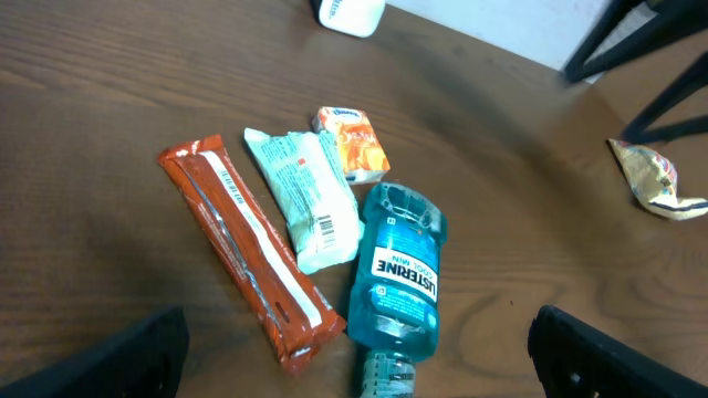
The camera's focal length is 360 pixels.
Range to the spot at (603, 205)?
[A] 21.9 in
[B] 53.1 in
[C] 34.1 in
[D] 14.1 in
[A]
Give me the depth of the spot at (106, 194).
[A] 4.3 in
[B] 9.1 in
[B]
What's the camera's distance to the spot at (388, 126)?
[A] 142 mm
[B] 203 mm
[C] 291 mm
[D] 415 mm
[D]
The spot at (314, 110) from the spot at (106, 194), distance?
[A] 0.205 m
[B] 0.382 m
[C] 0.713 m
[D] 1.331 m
[A]
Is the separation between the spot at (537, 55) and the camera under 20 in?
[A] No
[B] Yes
[A]
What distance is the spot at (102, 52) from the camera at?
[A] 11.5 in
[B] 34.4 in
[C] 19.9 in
[A]
